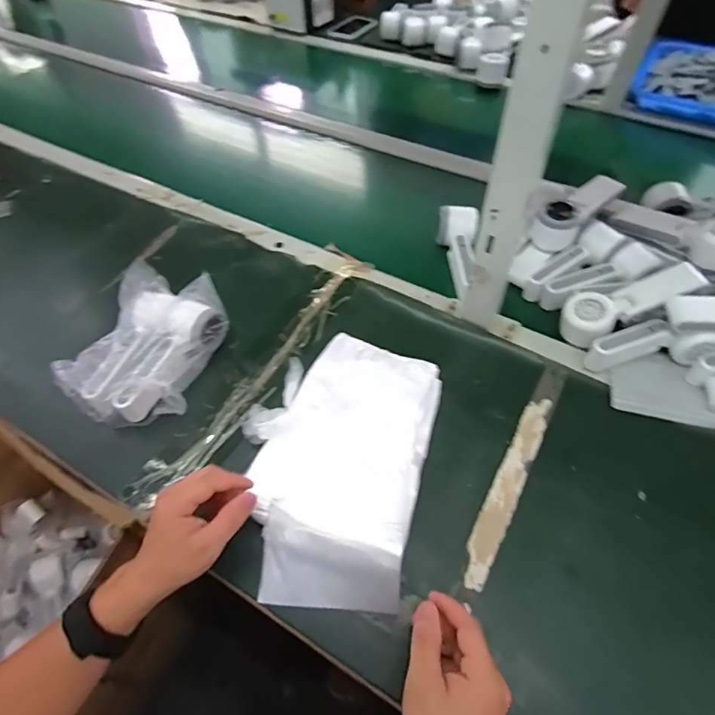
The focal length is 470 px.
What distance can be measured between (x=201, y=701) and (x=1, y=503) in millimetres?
540

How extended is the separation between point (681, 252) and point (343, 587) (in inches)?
23.52

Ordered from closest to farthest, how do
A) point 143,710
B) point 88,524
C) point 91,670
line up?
point 91,670, point 143,710, point 88,524

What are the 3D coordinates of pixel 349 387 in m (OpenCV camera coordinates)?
(-0.009, 0.033, 0.527)

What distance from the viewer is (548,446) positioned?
523 millimetres

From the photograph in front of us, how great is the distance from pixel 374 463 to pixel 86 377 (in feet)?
1.164

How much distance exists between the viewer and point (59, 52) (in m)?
1.254

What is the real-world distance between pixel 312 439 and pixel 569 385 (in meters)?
0.315

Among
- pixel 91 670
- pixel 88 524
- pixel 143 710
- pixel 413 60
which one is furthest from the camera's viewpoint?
pixel 413 60

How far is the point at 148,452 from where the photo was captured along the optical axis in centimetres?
53.6

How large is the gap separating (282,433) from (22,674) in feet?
0.932

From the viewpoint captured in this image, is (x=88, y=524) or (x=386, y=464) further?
(x=88, y=524)

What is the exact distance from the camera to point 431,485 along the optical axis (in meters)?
0.499

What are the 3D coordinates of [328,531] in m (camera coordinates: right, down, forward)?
(-0.027, 0.163, 0.442)

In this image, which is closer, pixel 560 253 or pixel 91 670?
pixel 91 670

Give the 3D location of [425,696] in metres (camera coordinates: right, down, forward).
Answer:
(0.049, 0.243, 0.340)

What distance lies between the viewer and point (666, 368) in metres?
0.586

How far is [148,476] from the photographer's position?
0.517 metres

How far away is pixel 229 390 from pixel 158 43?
164.0cm

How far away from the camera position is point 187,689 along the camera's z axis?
0.639 metres

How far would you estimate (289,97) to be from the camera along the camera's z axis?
7.161ft

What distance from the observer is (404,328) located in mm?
618

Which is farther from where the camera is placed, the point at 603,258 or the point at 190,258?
the point at 190,258
